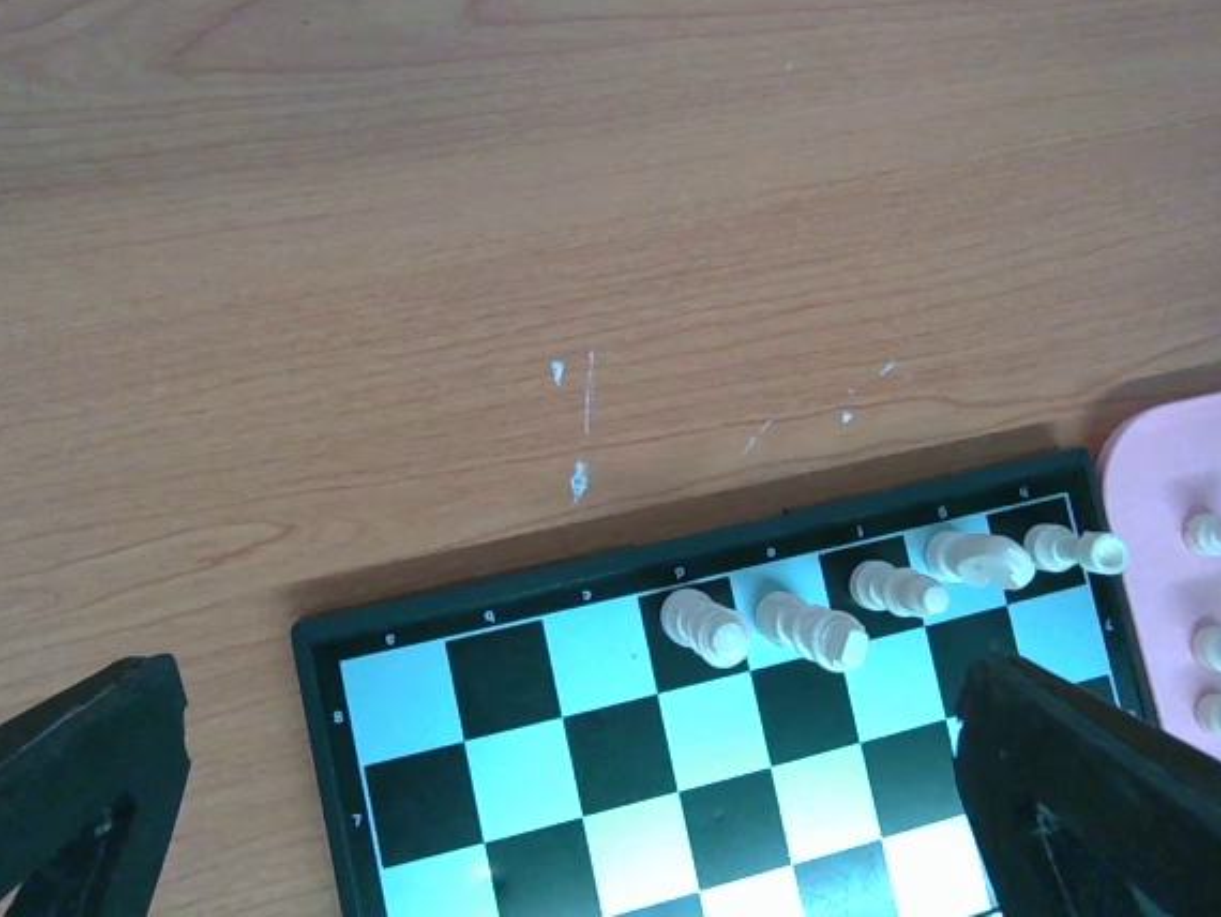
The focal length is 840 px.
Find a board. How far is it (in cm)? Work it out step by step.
Position in the image: (528, 757)
Endpoints: (329, 835), (1138, 656)
Size in the image = sqrt((1138 - 329)**2 + (835 - 656)**2) = 829 px
Real size ~ 27.9 cm
Distance from the camera = focal length * real size / size in the image = 840 * 27.9 / 829 = 28.3 cm
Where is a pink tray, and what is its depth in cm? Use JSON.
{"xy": [1185, 457], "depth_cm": 31.5}
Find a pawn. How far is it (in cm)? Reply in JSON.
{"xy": [881, 585], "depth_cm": 26.6}
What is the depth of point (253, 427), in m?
0.279
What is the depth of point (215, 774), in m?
0.266
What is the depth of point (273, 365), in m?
0.282
